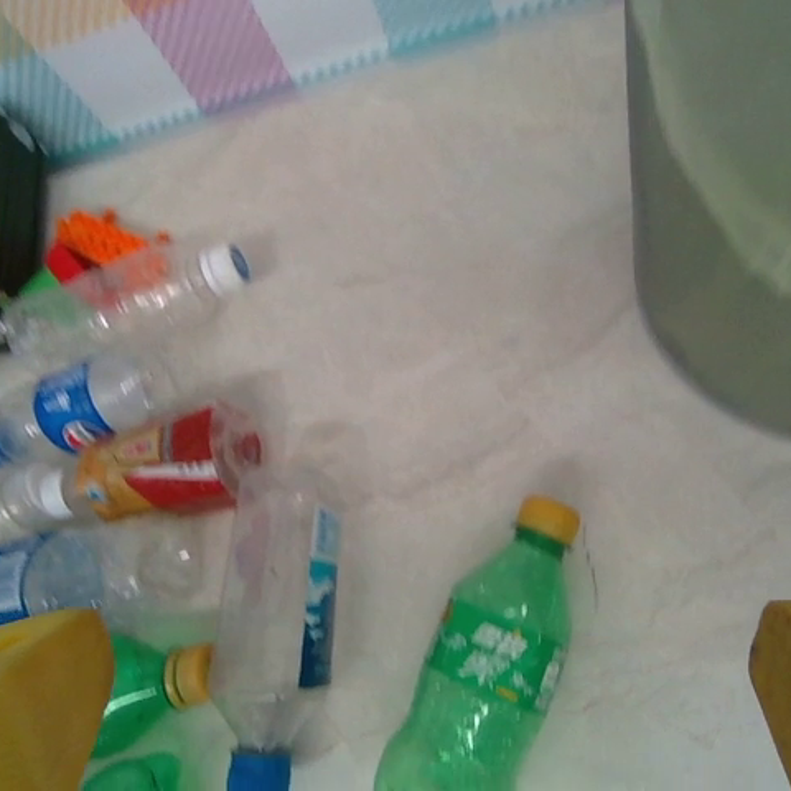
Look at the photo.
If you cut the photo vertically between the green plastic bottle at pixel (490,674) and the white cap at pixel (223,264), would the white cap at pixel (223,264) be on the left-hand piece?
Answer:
yes
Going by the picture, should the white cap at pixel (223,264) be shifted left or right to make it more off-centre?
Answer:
left
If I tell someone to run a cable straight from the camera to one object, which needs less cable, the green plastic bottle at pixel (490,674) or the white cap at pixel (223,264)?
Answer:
the green plastic bottle
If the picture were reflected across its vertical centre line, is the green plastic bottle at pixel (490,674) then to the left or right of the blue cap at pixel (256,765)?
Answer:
left
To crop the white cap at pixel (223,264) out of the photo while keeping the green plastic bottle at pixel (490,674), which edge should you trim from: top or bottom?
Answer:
top
